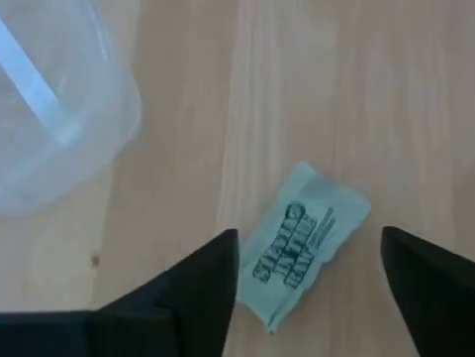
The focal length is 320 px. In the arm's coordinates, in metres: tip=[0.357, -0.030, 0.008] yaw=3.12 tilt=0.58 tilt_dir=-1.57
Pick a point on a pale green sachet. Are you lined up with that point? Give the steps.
Pale green sachet: at (321, 209)
Going straight down, the gripper lands at: (305, 240)
Gap right in the image ≈ 0.006 m
Gap up in the image ≈ 0.011 m
Image right, in the arm's axes = (cos(yaw), sin(yaw)) = (cos(3.12), sin(3.12)) = (-1.000, 0.022)
Image up, in the arm's axes = (-sin(yaw), cos(yaw)) = (-0.022, -1.000)
Move = gap right × image right + gap up × image up = 0.006 × (-1.000, 0.022) + 0.011 × (-0.022, -1.000) = (-0.006, -0.011) m
Goal = tip + move = (0.357, -0.030) + (-0.006, -0.011) = (0.351, -0.041) m
Distance to move = √((-0.006)² + (-0.011)²) = 0.013 m
Lined up (within 0.02 m)? 0.013 < 0.02, so yes
